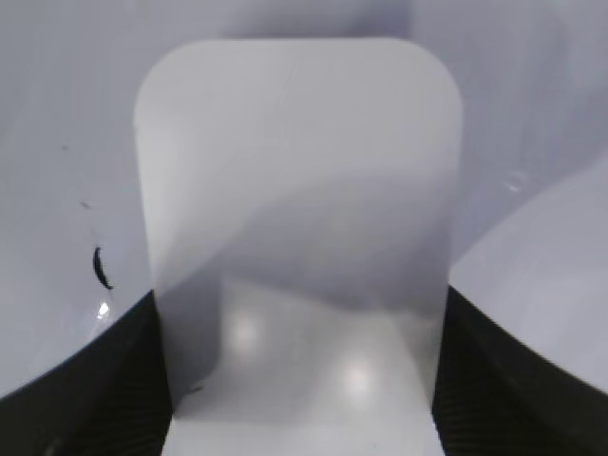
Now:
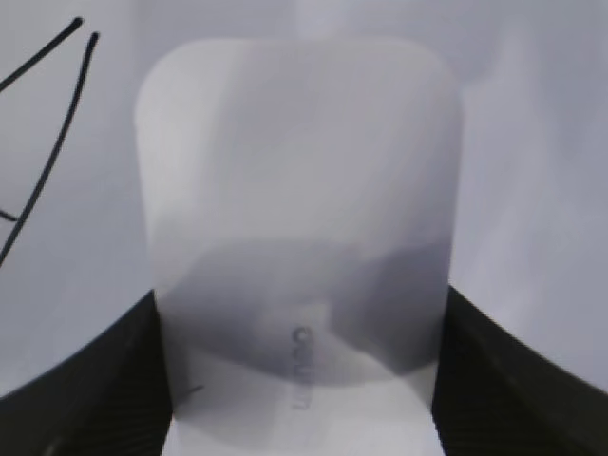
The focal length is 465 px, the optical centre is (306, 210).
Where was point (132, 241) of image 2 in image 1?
[126, 69]
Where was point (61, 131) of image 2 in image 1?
out of view
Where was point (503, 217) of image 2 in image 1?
out of view
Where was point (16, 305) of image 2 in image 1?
out of view
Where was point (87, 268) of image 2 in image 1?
[63, 107]
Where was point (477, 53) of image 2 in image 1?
out of view
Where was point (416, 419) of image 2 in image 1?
moved
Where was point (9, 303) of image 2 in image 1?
out of view
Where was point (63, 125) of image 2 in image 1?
out of view
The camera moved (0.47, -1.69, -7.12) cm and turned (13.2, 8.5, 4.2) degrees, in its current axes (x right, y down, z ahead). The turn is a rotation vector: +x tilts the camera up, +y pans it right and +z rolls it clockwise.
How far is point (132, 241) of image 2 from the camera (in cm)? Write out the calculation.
In image 1: (126, 69)
Lens distortion: small
With the camera's turn undone = (126, 69) rotated by (-13.2, -8.5, -4.2) degrees = (44, 191)
Shift in x = 44 - 132 = -88 px
Pixels from centre = 44 - 306 = -262 px
Depth = (focal length × move right - pixels from centre × move ahead) / shift = (465 × 0.47 - (-262) × (-7.12)) / (-88) = (218.55 - 1865.44) / (-88) = -1646.89 / (-88) = 18.7 cm
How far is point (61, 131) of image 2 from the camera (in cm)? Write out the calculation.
In image 1: out of view, so can't triangulate
Estimated depth ≈ 17.3 cm
